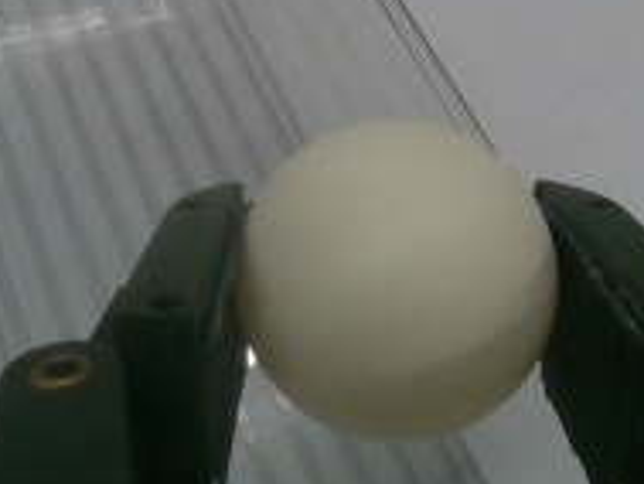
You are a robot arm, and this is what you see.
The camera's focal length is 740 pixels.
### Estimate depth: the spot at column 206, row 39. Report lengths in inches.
8.3 in, roughly.

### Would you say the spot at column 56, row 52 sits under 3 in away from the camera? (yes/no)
No.

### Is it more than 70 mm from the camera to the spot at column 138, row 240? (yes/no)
Yes.

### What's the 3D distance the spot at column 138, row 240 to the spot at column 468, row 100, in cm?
About 10.3 cm, straight-line.

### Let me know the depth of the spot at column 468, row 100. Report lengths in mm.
The depth is 216 mm.

